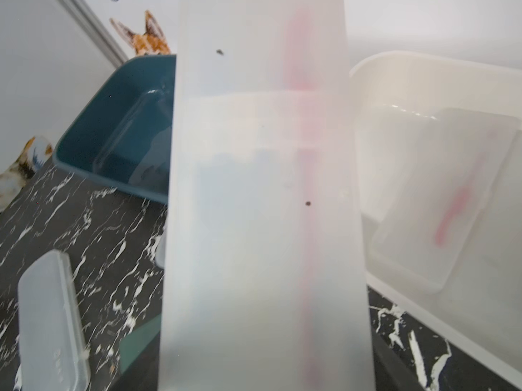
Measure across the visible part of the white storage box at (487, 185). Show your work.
Actual size ≈ 26.0 cm
Edge pixels: (487, 65), (487, 365)
Apparent size = 365 − 65 = 300 px
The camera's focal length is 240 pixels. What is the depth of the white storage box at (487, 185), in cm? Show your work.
Distance = focal length × actual size ÷ apparent size = 240 × 26.0 ÷ 300 = 20.8 cm
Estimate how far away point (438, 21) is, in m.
0.280
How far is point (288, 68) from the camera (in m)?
0.088
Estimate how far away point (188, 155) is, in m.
0.081
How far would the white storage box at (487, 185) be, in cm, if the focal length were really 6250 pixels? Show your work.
Distance = focal length × actual size ÷ apparent size = 6250 × 26.0 ÷ 300 = 541.7 cm
